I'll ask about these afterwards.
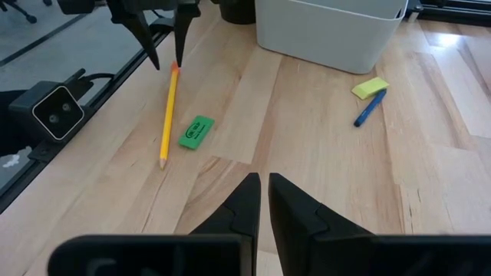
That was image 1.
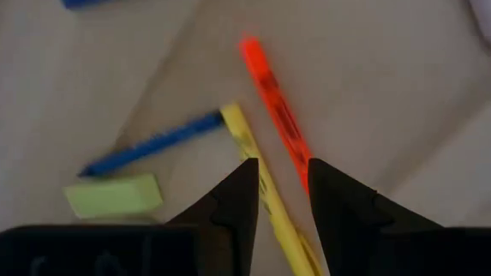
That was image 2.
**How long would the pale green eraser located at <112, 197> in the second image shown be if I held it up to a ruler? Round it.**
5 centimeters, roughly.

